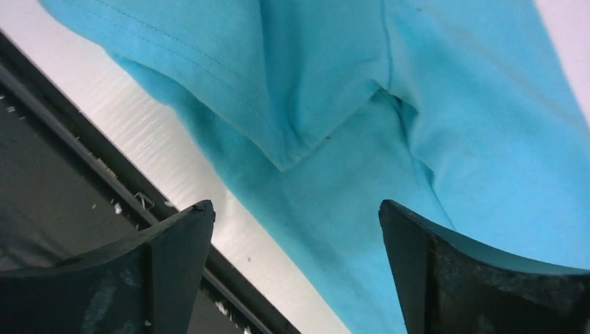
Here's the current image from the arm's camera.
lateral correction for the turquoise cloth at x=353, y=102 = right
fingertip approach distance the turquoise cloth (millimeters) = 55
